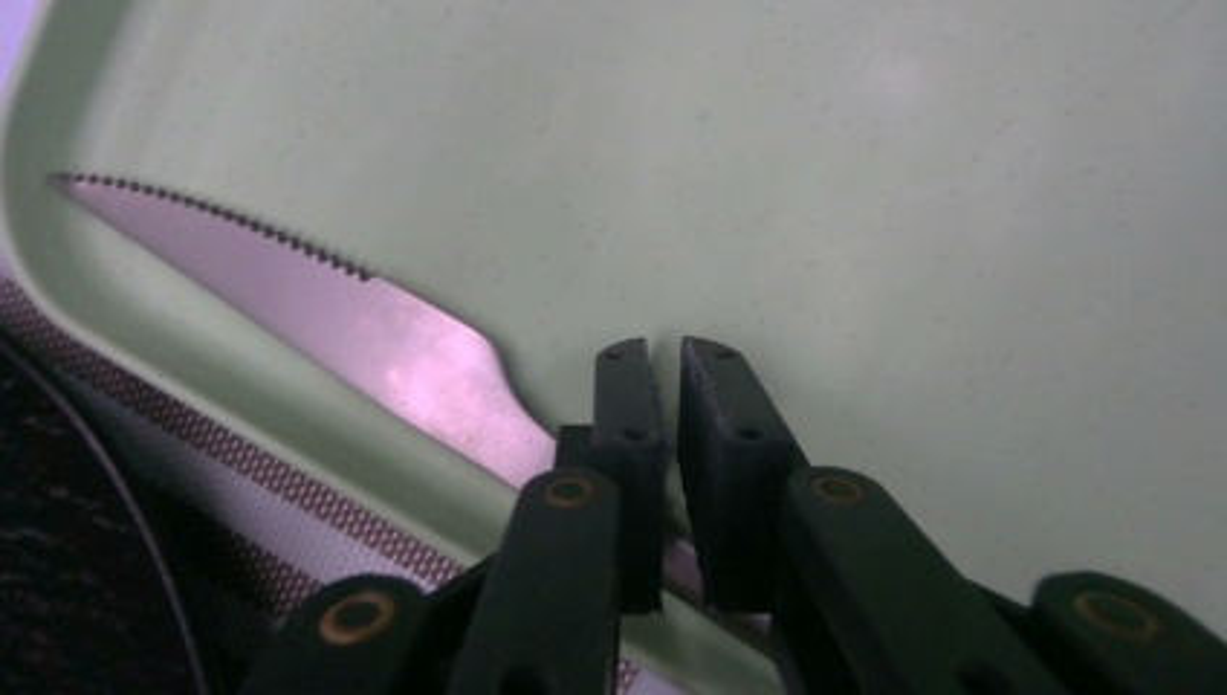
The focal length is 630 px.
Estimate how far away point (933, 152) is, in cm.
10.4
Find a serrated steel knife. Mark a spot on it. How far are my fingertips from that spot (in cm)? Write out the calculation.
Where the fingertips would meet: at (670, 383), depth: about 11.2 cm
Serrated steel knife: at (331, 308), depth: about 11.7 cm
Ahead = object depth - fingertip depth = 11.7 - 11.2 = 0.5 cm
Right of the fingertips: about -6.3 cm
Down from the fingertips: about -1.4 cm
Distance = sqrt(ahead^2 + right^2 + down^2) = sqrt(0.5^2 + (-6.3)^2 + (-1.4)^2) = 6.5 cm
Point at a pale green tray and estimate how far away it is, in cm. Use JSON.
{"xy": [939, 218], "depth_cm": 10.3}
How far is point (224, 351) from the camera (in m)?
0.12
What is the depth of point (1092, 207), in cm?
10.0
